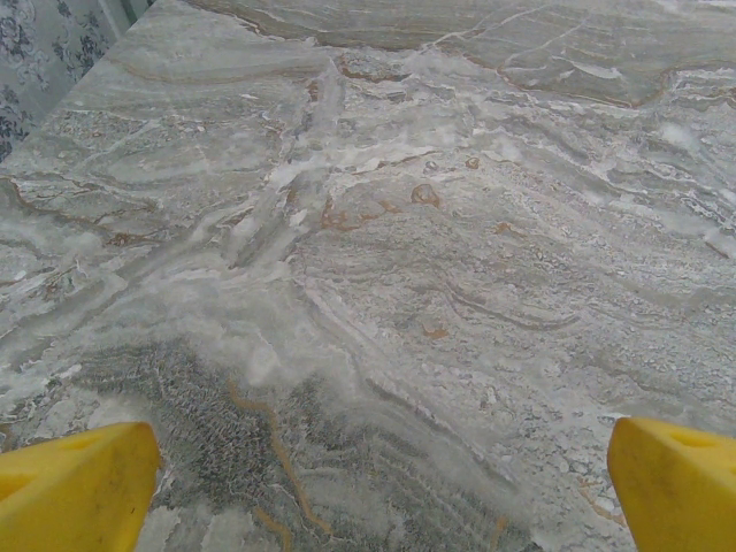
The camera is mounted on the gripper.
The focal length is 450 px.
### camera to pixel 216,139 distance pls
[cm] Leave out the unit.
25.4

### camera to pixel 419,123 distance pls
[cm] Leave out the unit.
25.4

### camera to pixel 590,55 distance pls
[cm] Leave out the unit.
29.2

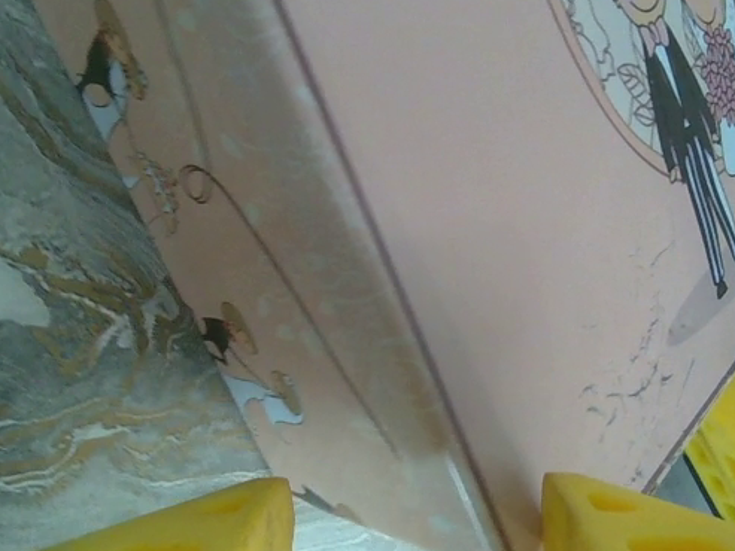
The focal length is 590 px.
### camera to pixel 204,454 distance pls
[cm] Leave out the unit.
15.1

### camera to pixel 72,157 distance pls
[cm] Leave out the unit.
14.0

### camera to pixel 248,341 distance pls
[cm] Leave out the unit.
12.8

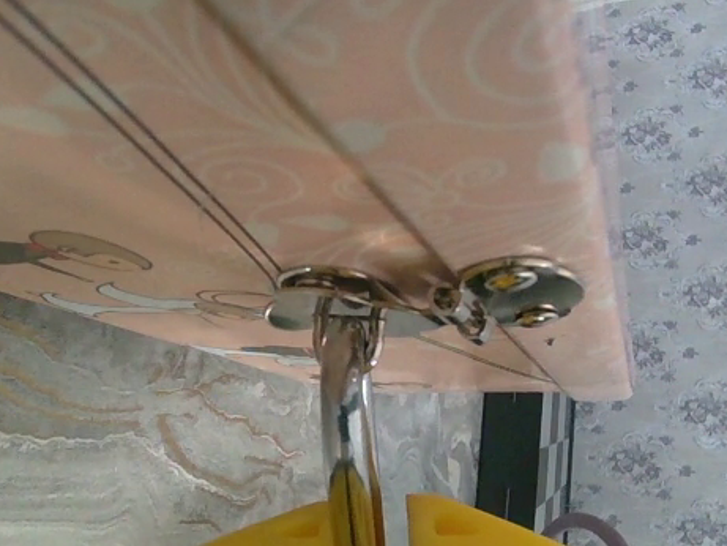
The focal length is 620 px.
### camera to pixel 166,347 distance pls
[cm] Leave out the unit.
15.7

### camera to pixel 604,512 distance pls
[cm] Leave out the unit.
56.4

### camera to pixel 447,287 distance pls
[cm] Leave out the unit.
8.0

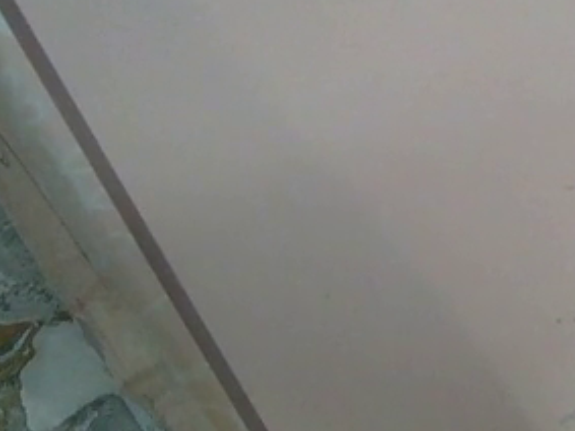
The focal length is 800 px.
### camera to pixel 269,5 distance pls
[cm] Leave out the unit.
8.8

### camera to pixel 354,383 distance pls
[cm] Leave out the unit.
8.5

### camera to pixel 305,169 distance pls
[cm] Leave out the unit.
8.7

